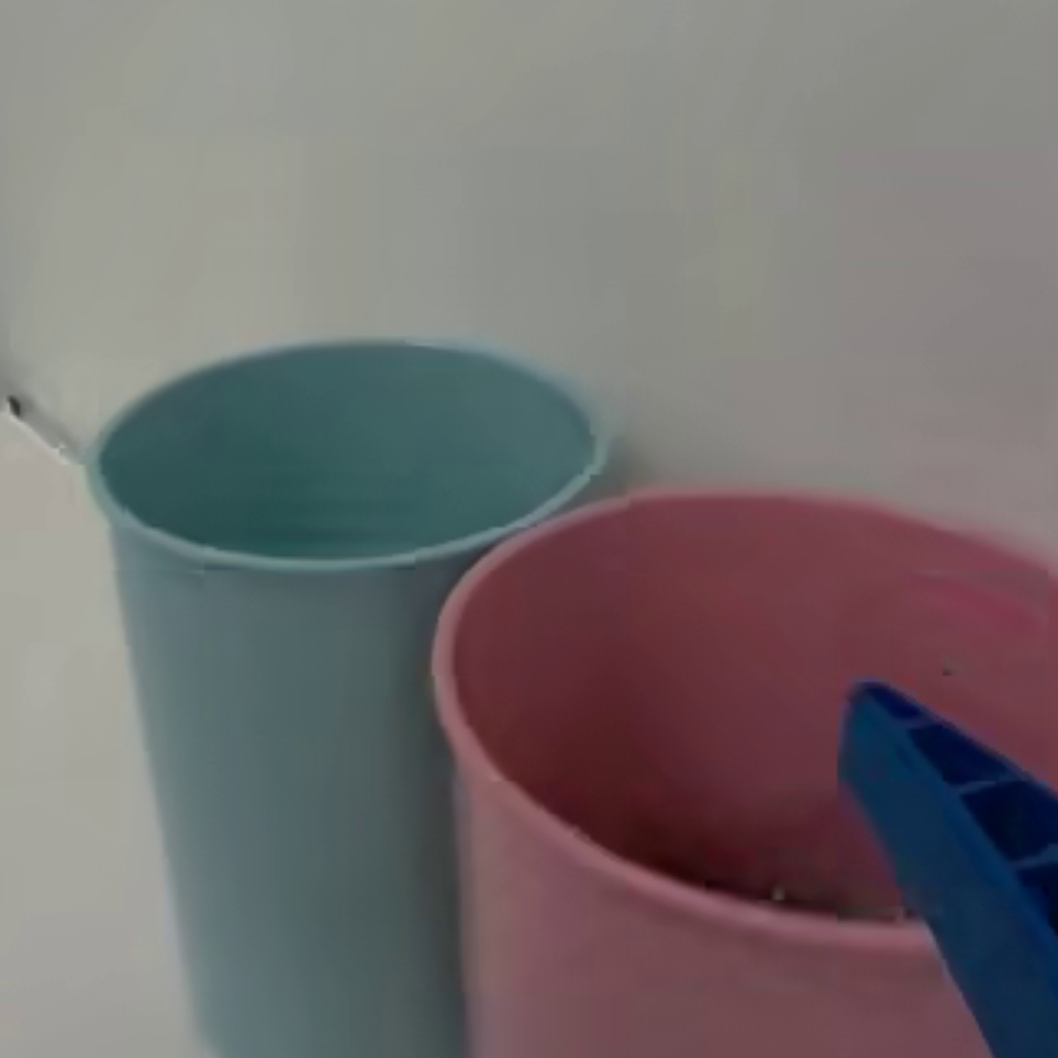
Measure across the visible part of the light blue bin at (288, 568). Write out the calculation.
Physical size ≈ 25.6 cm
Edge pixels: (219, 1053), (371, 344)
Size in pixels = √((371 - 219)² + (1053 - 344)²) = 725 px
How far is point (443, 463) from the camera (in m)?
0.476
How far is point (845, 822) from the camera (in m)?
0.374
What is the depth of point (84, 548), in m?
0.800
